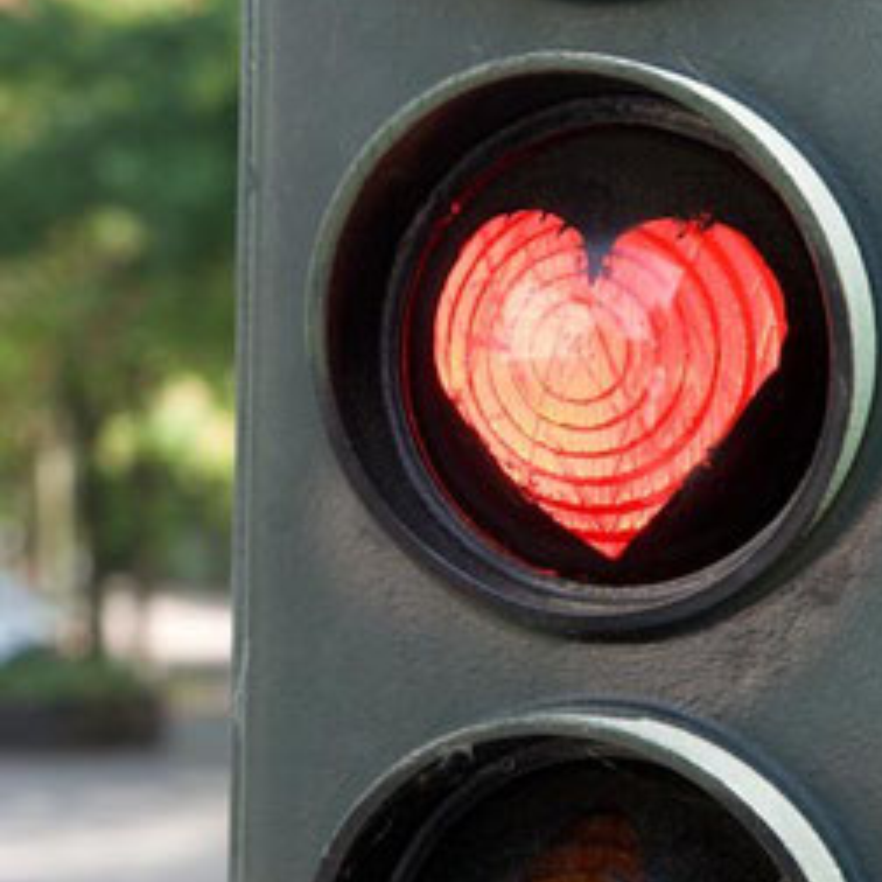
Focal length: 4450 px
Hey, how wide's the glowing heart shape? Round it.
7 cm or so.
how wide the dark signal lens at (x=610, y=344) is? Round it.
About 11 cm, judging by the image.
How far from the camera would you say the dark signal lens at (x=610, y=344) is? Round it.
Estimated at 96 cm.
